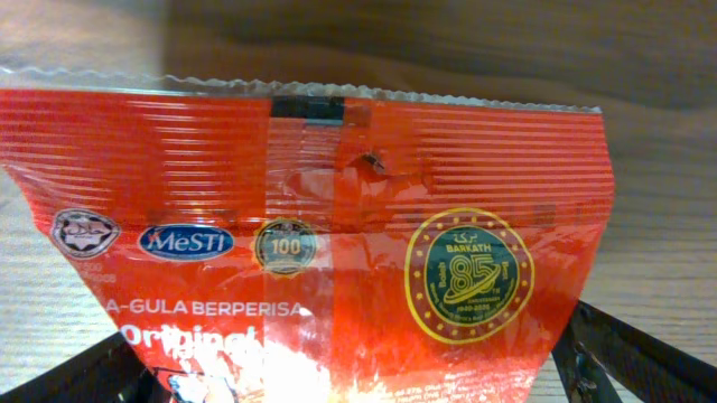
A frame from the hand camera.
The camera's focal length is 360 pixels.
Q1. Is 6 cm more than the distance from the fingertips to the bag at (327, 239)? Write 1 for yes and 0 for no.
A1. 1

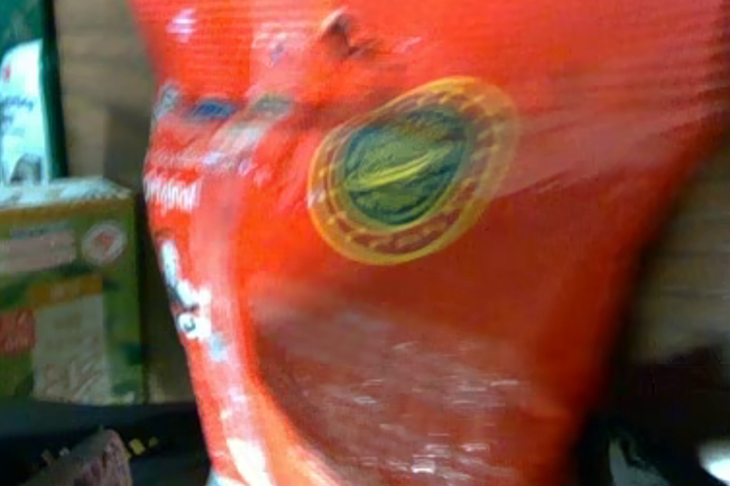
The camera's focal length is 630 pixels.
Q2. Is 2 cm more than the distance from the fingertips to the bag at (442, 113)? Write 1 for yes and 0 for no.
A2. 0

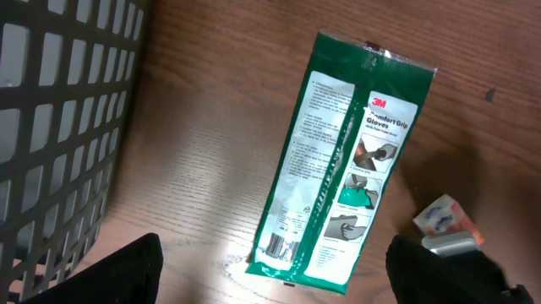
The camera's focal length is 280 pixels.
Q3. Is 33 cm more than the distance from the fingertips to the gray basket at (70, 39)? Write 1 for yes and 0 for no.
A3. 1

